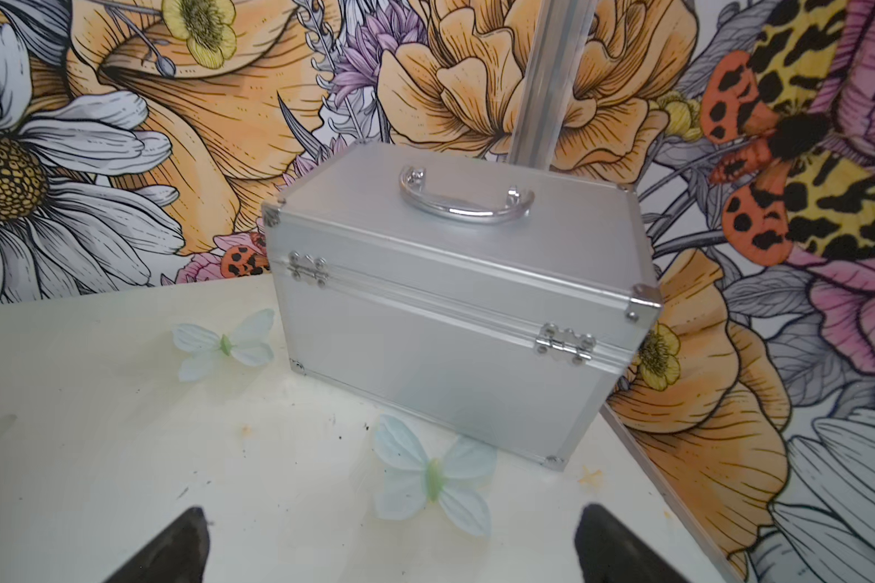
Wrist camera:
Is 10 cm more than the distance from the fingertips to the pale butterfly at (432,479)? nope
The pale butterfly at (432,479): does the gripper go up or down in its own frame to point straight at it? down
